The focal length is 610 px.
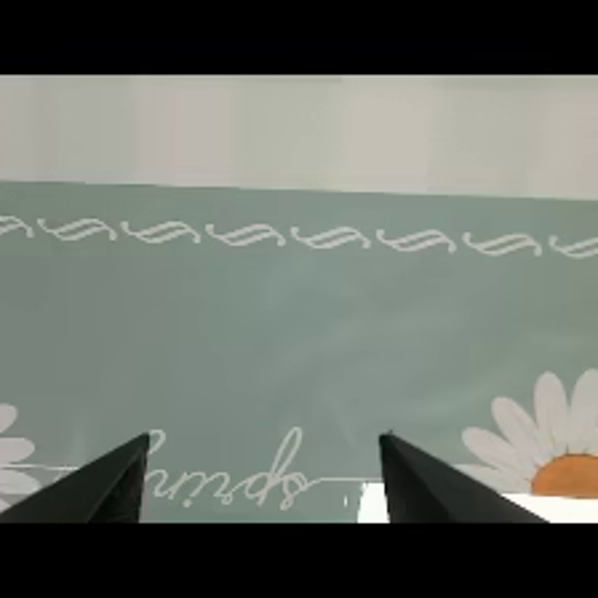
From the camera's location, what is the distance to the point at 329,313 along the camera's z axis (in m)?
0.282

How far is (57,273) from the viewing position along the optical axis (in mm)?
278

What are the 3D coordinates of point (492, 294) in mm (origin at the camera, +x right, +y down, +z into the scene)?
(106, -17, 278)

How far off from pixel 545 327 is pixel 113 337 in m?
0.201

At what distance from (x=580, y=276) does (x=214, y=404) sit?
178mm

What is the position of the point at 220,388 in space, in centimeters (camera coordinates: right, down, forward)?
(-1.9, 2.7, 29.6)

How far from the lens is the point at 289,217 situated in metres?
0.268

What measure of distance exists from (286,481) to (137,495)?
0.144 meters

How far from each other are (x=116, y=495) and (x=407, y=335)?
0.169 metres

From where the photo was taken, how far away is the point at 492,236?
269 mm

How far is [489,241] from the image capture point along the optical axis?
27.0 centimetres

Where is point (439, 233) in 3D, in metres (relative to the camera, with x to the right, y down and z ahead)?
(0.079, -0.043, 0.269)

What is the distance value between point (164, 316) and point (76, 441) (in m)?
0.082

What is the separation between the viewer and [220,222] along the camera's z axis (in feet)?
0.882

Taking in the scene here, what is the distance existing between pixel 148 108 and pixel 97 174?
0.117 ft

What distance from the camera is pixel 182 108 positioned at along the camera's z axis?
252 millimetres

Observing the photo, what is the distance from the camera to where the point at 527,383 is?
292mm

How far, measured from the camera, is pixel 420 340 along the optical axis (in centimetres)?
28.6
